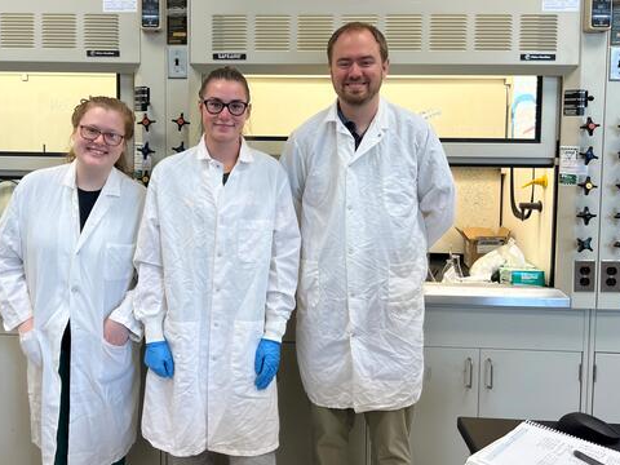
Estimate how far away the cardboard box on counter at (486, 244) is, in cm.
267.6
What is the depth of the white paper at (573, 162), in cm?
226.0
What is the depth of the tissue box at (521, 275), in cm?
245.1
